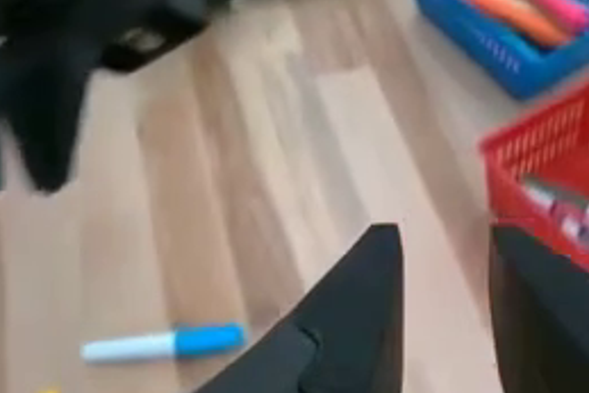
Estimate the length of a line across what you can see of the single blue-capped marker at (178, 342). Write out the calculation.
True size: about 8.9 cm
Edges: (80, 353), (243, 336)
Apparent size = sqrt((243 - 80)^2 + (353 - 336)^2) = 164 px
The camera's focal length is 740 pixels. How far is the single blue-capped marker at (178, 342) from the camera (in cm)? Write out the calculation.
Distance from the camera = focal length * true size / apparent size = 740 * 8.9 / 164 = 40.2 cm
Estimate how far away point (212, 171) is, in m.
0.488
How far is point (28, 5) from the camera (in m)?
0.252
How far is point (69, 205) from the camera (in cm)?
46.5
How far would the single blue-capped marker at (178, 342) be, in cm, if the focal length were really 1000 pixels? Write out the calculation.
Distance from the camera = focal length * true size / apparent size = 1000 * 8.9 / 164 = 54.3 cm
